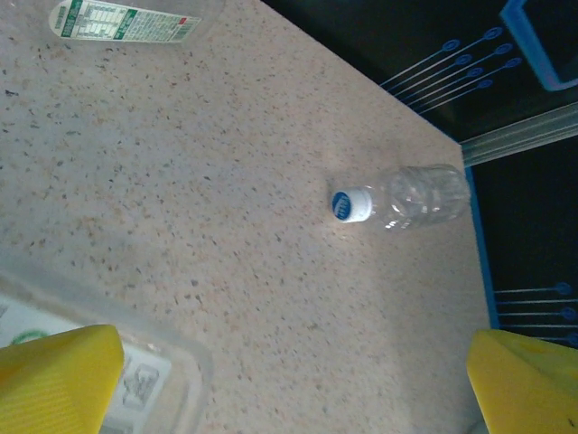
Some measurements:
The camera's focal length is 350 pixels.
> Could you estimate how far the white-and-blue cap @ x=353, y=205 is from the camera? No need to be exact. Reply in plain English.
From the viewpoint of this photo, the white-and-blue cap @ x=353, y=205 is 29 centimetres away.
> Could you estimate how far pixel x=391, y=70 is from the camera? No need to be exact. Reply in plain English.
From the viewpoint of this photo, pixel x=391, y=70 is 44 centimetres away.
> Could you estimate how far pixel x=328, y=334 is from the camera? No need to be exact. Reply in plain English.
From the viewpoint of this photo, pixel x=328, y=334 is 28 centimetres away.
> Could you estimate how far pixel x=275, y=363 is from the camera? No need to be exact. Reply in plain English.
From the viewpoint of this photo, pixel x=275, y=363 is 24 centimetres away.
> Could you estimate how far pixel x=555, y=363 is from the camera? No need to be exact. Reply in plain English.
From the viewpoint of this photo, pixel x=555, y=363 is 7 centimetres away.
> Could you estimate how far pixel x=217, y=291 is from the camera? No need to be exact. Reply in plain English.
From the viewpoint of this photo, pixel x=217, y=291 is 22 centimetres away.
